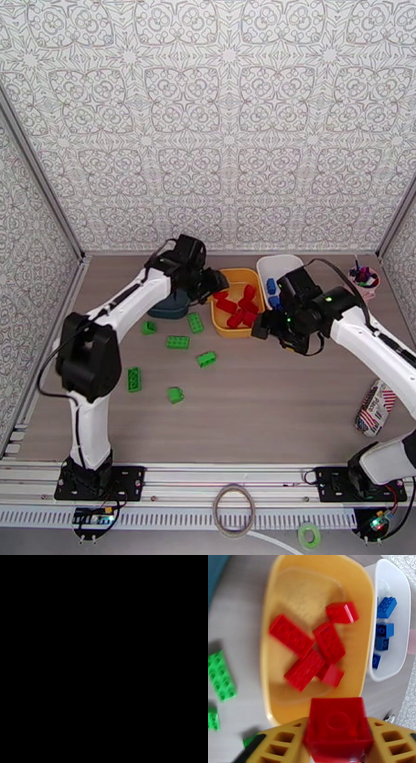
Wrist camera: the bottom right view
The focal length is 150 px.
Input: Distance of the white tub at pixel [401, 596] from the gripper fingertips?
Output: Around 35.5 centimetres
Input: Is the yellow tub at pixel [304, 592] found on the right side of the jaws from the camera's view?
Output: No
Input: how far forward along the gripper's axis is the yellow tub at pixel [304, 592] relative to the finger tips
Output: Around 16.7 centimetres
